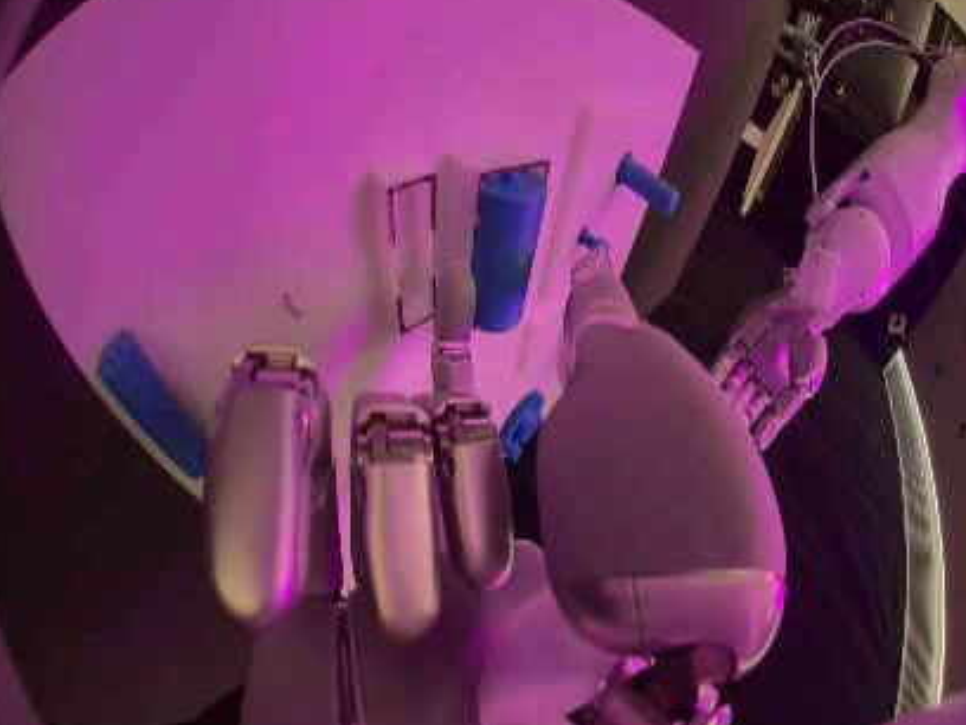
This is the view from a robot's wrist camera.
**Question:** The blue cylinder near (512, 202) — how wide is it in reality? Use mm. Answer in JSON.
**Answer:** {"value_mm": 26}

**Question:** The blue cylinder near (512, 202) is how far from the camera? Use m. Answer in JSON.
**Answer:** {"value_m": 0.118}

